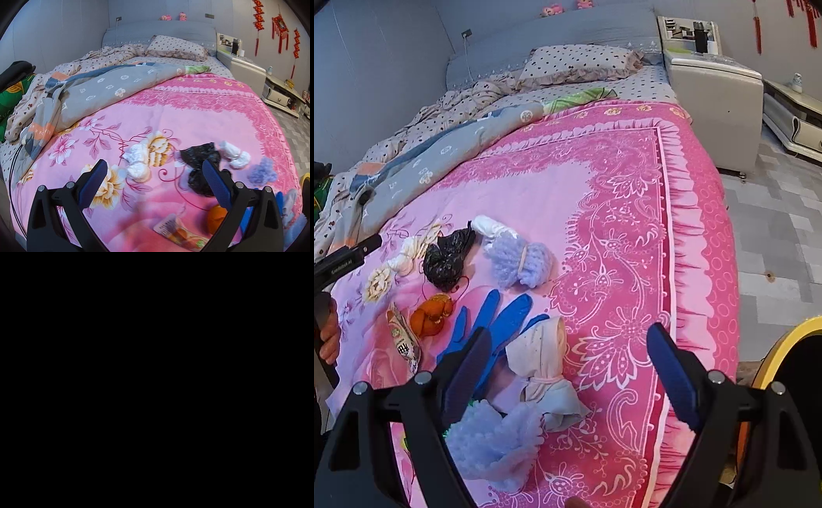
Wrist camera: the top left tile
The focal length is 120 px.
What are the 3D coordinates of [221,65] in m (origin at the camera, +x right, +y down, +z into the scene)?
(0.680, -0.621, 0.981)

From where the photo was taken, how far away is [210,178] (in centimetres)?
9.1

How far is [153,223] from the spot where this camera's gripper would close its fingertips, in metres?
0.122

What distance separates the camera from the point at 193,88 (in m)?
0.500

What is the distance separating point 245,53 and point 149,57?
1.835 m

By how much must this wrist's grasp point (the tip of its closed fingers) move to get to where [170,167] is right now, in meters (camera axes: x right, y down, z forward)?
(0.032, 0.051, 0.101)

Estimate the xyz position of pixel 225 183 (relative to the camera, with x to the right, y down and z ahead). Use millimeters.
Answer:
(51, 42, 70)

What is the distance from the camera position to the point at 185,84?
53.6 cm

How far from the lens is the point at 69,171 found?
0.679 feet

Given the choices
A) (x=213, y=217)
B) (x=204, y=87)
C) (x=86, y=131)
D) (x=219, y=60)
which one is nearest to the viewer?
(x=213, y=217)

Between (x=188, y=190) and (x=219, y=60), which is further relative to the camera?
(x=219, y=60)

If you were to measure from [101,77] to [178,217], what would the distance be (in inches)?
27.82

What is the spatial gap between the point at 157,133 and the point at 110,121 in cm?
15.4

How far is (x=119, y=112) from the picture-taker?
385mm

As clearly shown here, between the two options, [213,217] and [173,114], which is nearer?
[213,217]

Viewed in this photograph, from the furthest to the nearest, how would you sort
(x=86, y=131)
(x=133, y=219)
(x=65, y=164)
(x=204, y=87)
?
(x=204, y=87)
(x=86, y=131)
(x=65, y=164)
(x=133, y=219)

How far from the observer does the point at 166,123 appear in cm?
33.0

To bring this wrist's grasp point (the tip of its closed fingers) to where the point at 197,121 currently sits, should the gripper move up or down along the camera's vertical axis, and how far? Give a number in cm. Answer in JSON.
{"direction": "up", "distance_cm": 4.7}

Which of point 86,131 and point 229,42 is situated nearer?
point 86,131

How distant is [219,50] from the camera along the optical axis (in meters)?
1.279

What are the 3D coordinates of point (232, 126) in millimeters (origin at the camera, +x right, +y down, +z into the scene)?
(229, 2, 303)

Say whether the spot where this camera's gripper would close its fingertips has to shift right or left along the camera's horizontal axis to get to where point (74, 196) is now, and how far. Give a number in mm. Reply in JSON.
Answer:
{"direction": "left", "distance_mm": 54}

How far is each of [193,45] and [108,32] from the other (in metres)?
1.685

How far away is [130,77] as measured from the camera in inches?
22.07

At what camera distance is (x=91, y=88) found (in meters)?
0.505

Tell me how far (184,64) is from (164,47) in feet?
1.582

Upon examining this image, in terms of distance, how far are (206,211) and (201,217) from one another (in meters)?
0.014
